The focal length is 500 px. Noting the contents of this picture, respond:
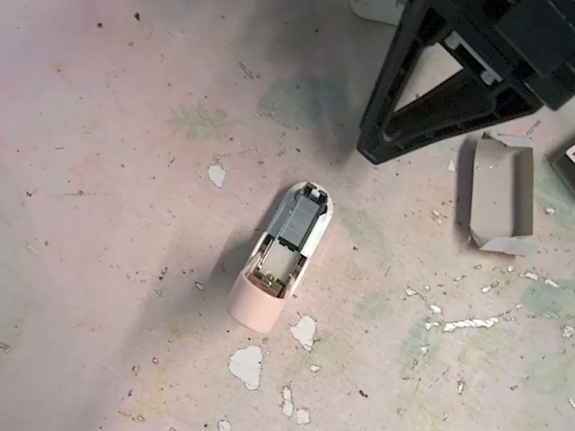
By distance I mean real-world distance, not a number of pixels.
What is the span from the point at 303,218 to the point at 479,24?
100 millimetres

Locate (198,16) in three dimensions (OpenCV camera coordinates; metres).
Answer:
(-0.054, -0.105, 0.315)

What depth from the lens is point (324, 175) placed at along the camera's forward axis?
0.966ft

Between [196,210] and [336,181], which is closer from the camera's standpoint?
[196,210]

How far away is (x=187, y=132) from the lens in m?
0.288

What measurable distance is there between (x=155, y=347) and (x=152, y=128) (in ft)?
0.377

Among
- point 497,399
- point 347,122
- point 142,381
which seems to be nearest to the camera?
point 142,381

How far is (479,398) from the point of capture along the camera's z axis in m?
0.266

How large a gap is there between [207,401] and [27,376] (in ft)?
0.295

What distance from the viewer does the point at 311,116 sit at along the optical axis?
30.6 centimetres

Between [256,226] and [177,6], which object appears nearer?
[256,226]

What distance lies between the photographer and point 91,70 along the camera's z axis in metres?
0.291

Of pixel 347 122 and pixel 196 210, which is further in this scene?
pixel 347 122

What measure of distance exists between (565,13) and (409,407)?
0.173 metres

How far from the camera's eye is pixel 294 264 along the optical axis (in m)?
0.242

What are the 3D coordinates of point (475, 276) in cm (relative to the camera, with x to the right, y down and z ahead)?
(10.6, 3.5, 29.0)

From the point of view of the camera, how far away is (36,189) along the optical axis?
0.262m

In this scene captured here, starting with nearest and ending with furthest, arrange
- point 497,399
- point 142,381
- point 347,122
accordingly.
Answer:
point 142,381
point 497,399
point 347,122

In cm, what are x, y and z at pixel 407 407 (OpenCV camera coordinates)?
(6.4, 9.6, 25.7)

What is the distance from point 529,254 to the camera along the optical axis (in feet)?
0.974

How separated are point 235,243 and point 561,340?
7.55 inches

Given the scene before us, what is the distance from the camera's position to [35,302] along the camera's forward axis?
241 millimetres

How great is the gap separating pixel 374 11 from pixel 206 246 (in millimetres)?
168
